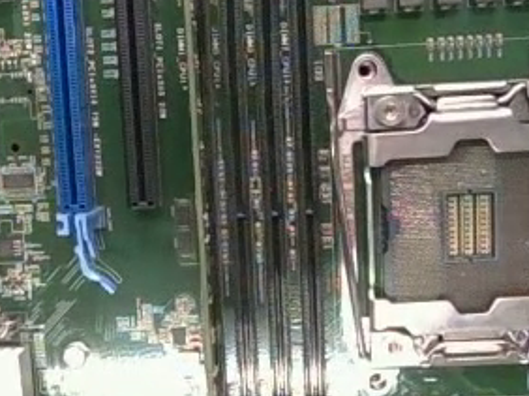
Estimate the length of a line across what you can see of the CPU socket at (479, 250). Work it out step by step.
Real span: about 8.3 cm
Opposite edges: (466, 84), (488, 363)
Span in the image = sqrt((488 - 466)^2 + (363 - 84)^2) = 280 px
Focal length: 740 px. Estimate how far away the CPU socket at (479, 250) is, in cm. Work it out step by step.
Distance = focal length * real span / span in the image = 740 * 8.3 / 280 = 21.9 cm
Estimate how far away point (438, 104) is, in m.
0.212
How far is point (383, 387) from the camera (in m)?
0.228
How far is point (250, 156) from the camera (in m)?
0.222
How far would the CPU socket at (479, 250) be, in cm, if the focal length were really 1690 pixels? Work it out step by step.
Distance = focal length * real span / span in the image = 1690 * 8.3 / 280 = 50.1 cm
